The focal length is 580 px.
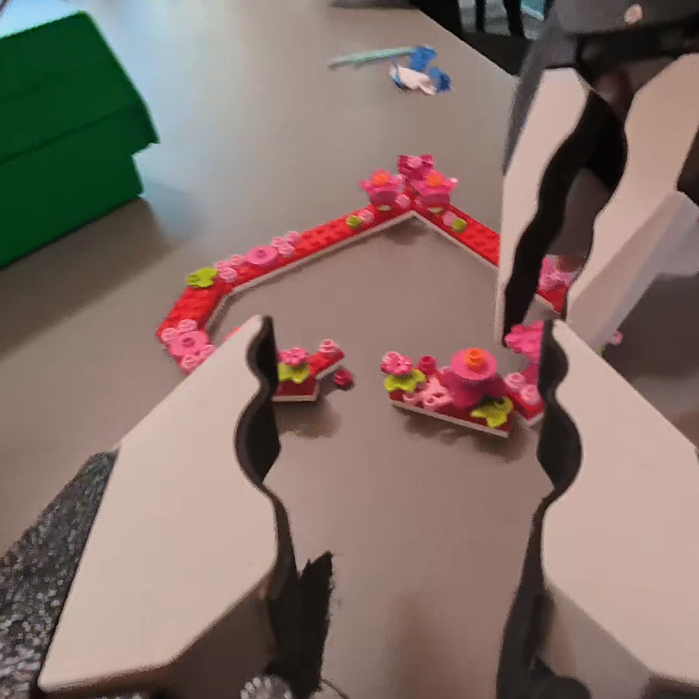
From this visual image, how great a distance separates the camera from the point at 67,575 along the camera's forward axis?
0.074 metres

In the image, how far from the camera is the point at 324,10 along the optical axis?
0.813 meters

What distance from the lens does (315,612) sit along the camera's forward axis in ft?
0.562

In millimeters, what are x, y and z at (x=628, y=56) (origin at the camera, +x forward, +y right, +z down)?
(195, 98, -100)

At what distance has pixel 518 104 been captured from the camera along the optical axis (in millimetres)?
222

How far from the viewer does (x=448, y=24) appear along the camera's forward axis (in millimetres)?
821

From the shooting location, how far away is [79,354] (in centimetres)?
28.0

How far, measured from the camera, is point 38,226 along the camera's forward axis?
348mm

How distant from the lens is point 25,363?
28.1 centimetres

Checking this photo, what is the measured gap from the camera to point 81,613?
6.9 centimetres
